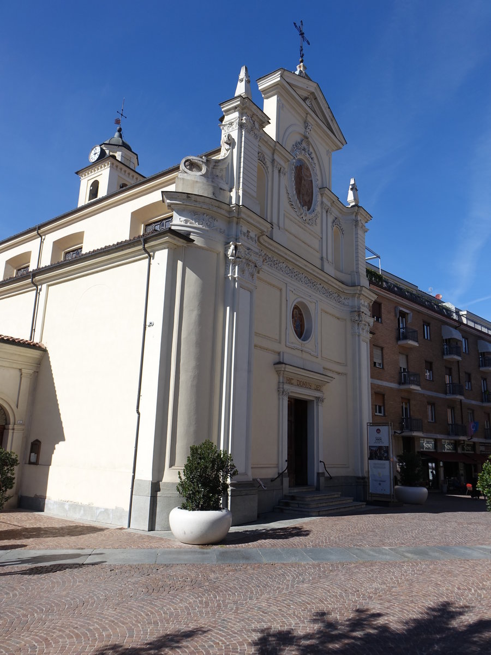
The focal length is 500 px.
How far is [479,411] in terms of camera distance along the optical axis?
130 ft

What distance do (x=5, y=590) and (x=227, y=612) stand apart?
329 centimetres

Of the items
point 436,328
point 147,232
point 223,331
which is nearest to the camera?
point 223,331

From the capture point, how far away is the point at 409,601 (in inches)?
285

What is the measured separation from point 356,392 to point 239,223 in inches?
392

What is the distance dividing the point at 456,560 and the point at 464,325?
109ft

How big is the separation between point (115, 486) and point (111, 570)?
16.6ft

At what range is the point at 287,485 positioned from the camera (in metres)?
17.0

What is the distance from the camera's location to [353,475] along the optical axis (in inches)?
821

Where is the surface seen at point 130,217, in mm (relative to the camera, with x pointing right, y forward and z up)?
(-4200, 18453, 4021)

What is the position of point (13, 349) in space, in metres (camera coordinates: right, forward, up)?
(-7.45, 16.20, -0.71)

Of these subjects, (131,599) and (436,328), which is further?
(436,328)

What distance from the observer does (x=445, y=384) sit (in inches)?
1419

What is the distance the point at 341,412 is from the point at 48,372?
1170 cm

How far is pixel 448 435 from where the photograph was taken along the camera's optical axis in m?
35.0

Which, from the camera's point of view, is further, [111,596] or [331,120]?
[331,120]

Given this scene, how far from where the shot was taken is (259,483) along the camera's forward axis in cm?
1566

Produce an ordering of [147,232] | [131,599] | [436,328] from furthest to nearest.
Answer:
1. [436,328]
2. [147,232]
3. [131,599]

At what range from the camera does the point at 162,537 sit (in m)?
11.6

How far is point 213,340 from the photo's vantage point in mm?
14508

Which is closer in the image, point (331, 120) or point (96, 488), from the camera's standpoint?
point (96, 488)

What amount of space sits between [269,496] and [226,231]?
846 cm

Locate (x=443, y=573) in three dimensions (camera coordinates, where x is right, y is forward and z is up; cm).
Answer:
(347, 883, -431)
